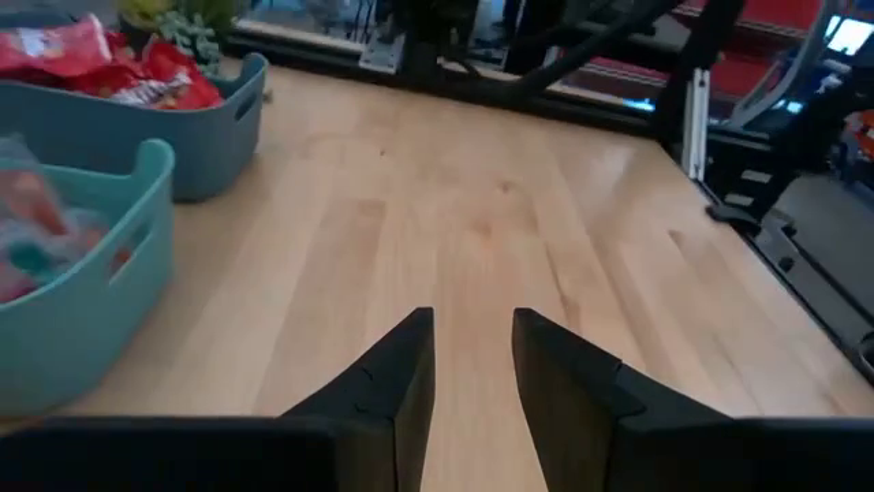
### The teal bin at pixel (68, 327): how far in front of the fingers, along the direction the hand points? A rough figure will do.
6 cm.

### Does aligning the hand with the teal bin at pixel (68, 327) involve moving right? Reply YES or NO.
NO.

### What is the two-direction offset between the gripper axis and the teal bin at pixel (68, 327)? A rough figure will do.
16 cm left; 3 cm down.

